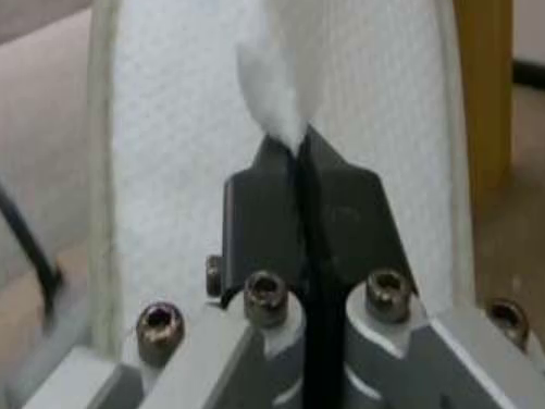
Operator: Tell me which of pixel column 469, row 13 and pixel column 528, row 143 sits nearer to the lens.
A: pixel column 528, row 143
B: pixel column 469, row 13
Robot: B
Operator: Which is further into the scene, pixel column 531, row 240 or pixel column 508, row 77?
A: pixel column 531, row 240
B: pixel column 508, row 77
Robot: B
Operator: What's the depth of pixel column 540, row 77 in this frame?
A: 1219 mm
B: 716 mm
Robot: A
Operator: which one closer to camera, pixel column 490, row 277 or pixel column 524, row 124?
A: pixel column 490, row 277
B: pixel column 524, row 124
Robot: A
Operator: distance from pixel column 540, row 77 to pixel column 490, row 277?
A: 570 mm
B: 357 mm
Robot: A
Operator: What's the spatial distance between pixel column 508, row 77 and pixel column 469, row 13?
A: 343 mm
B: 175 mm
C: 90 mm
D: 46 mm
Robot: B
